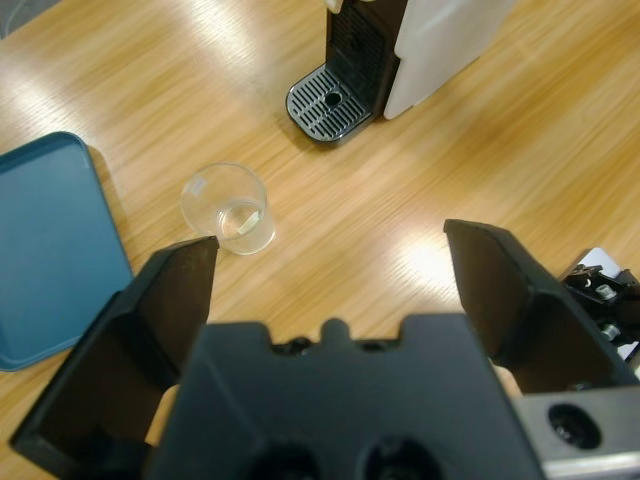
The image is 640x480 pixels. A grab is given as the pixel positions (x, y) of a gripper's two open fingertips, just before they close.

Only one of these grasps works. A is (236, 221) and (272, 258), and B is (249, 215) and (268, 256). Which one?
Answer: A

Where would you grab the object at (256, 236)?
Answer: [[239, 224], [279, 247]]

